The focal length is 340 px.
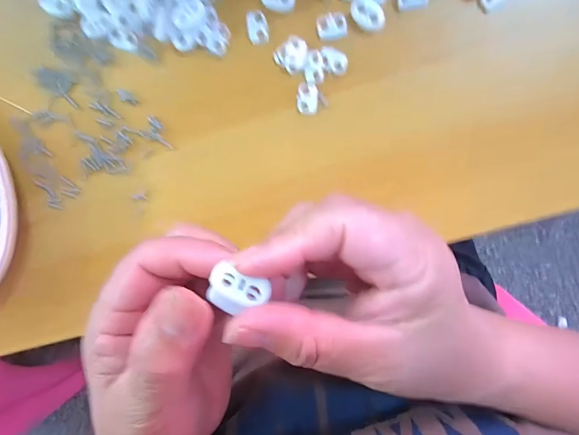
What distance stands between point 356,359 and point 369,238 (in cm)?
4.5

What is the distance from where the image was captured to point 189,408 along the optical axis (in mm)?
138

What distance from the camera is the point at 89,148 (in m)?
0.25

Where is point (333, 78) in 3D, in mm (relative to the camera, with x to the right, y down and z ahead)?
(30, -92, 227)

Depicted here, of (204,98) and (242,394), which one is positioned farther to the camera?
(204,98)

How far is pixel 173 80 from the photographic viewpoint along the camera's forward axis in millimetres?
242

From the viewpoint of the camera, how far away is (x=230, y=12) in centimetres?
22.9

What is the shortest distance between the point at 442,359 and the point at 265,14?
0.732ft

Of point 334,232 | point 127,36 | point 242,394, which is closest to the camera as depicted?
point 334,232

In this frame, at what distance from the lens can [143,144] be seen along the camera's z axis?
0.25 meters

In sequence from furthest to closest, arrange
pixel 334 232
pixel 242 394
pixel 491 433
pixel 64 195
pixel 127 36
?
pixel 64 195 → pixel 127 36 → pixel 242 394 → pixel 491 433 → pixel 334 232

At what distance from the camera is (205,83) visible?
0.788 feet

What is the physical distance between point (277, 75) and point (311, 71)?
0.02 m

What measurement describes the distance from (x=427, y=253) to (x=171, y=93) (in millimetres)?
207

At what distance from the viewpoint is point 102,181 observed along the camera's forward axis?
259mm

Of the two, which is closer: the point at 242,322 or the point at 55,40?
the point at 242,322

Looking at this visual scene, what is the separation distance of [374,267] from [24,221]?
0.28 meters

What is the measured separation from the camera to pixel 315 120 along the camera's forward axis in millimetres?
234

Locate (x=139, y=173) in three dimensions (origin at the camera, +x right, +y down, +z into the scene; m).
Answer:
(-0.108, -0.032, 0.255)

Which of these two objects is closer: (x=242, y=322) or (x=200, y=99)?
(x=242, y=322)

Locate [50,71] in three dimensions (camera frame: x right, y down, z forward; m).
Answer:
(-0.165, -0.101, 0.247)

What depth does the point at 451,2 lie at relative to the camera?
0.21 m
